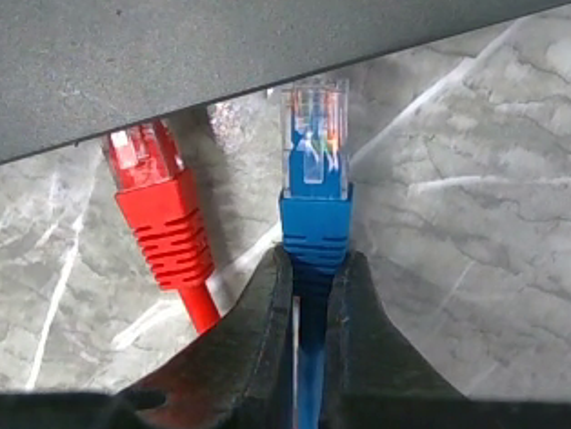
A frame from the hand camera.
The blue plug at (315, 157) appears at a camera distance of 130 mm.
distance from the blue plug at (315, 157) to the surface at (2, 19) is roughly 57 mm
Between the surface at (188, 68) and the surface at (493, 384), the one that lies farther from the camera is the surface at (493, 384).
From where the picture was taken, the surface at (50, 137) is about 125 mm away.
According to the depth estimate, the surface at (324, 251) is 136 mm from the camera.
